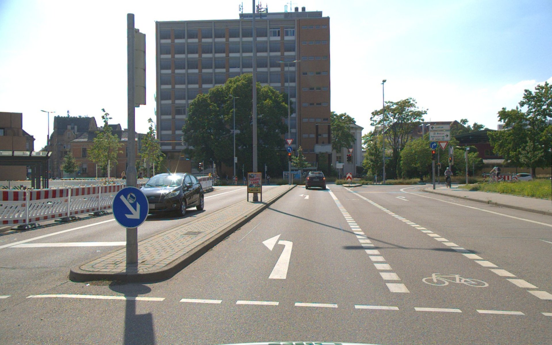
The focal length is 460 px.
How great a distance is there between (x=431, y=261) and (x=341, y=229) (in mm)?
4481

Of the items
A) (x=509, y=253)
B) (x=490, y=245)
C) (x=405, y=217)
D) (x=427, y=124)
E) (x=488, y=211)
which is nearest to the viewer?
(x=509, y=253)

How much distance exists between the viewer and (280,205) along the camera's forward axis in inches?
808

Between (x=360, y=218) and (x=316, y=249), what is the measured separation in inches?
254

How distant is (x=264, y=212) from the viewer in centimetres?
1720

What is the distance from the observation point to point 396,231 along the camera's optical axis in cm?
1213

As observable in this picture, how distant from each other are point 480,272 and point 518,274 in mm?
544

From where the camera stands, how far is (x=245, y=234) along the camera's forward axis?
11.2m

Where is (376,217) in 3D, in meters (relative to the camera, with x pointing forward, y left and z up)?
(15.84, -3.29, -1.56)

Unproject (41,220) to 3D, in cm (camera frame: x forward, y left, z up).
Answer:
(1414, 729, -148)

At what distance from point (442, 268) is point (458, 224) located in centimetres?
684

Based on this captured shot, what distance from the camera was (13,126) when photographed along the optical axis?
47264 millimetres

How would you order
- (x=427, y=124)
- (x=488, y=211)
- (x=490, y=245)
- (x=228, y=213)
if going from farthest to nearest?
1. (x=427, y=124)
2. (x=488, y=211)
3. (x=228, y=213)
4. (x=490, y=245)

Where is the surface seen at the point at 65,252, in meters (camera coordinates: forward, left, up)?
(8.94, 4.14, -1.53)

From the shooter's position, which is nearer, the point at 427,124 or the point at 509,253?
the point at 509,253

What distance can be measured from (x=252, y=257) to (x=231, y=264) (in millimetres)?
836

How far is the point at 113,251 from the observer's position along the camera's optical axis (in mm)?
8847

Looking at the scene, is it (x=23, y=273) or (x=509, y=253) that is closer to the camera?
(x=23, y=273)

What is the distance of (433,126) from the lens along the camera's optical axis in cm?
3901

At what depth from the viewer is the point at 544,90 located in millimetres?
75439

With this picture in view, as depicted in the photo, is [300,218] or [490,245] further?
[300,218]

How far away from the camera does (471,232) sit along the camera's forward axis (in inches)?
471

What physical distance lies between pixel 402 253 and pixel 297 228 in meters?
4.00
